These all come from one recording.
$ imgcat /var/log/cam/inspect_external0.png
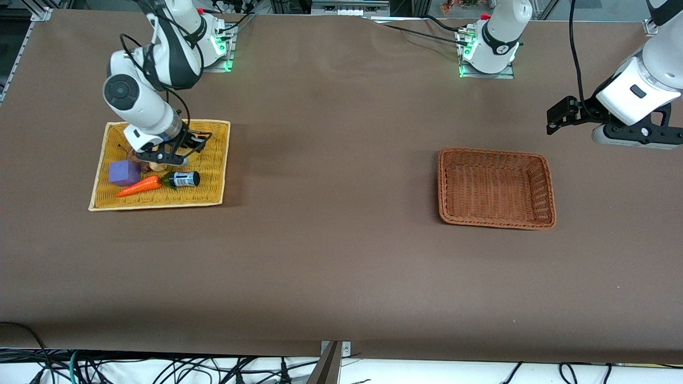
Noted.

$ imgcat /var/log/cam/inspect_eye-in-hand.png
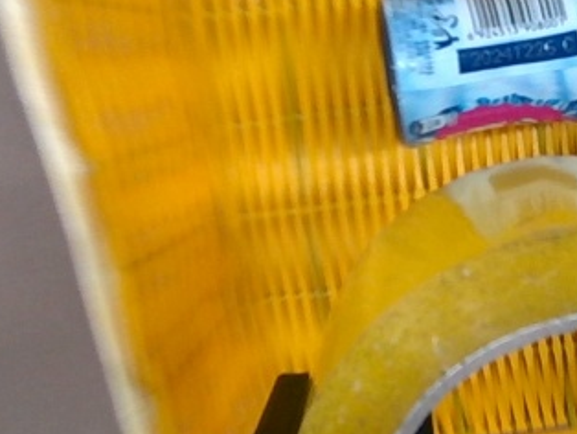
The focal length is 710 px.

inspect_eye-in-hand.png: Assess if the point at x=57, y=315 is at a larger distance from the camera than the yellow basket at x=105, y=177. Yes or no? yes
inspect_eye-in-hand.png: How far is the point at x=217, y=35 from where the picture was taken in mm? 245
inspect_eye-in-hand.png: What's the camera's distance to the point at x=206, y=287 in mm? 255
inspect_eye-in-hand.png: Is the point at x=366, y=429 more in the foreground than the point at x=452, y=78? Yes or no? yes
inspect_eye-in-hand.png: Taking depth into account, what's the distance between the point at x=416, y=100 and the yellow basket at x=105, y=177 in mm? 91
